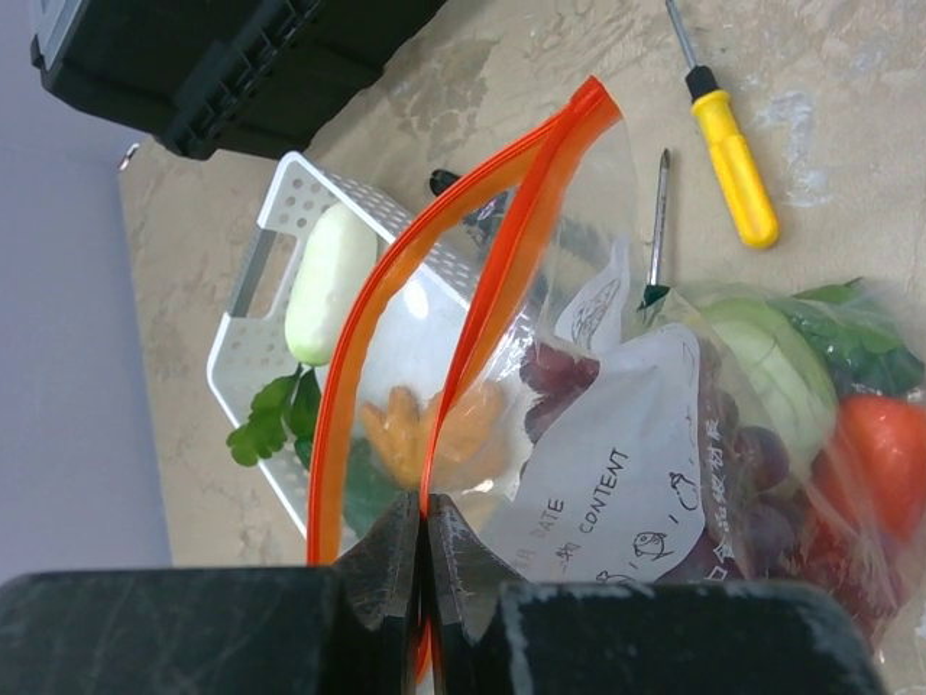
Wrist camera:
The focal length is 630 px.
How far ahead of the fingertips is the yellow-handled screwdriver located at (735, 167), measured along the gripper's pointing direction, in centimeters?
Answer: Approximately 19.7 cm.
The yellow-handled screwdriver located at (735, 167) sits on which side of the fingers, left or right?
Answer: I'd say right.
